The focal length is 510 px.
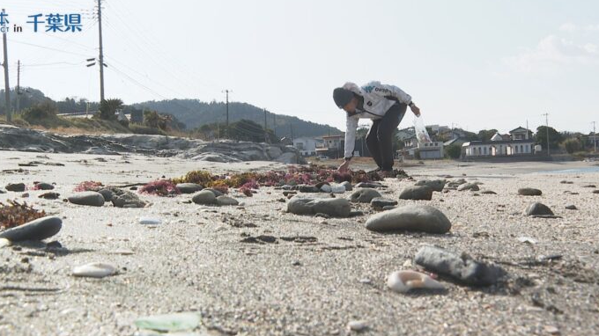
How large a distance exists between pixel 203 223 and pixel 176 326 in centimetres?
211

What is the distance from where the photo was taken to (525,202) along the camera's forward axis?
5.17 m

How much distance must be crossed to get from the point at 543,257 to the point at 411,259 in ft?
1.97

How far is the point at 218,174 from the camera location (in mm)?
11246

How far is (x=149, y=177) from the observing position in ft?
32.6

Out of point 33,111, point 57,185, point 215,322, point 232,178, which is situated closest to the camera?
point 215,322

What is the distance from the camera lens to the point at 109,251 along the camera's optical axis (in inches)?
96.1

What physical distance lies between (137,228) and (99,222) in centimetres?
36

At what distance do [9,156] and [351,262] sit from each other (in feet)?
42.1

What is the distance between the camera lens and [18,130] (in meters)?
19.7

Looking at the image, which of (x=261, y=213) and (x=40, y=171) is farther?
(x=40, y=171)

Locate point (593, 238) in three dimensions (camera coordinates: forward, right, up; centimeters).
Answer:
(296, 168, -41)

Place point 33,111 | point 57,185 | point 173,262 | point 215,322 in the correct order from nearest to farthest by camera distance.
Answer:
point 215,322, point 173,262, point 57,185, point 33,111

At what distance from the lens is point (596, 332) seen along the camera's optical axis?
4.60 ft

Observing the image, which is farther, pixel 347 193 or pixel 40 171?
pixel 40 171

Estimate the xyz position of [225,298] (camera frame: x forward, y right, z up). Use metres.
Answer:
(1.71, -0.25, -0.44)

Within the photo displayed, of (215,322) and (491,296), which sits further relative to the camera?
(491,296)

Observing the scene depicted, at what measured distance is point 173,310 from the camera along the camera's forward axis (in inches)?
61.3

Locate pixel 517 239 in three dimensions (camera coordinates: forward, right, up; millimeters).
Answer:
(2919, 1233, -407)

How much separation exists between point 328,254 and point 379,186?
528 centimetres

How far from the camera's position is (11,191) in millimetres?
5271

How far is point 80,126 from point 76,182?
89.4 ft

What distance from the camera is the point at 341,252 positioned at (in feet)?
8.45
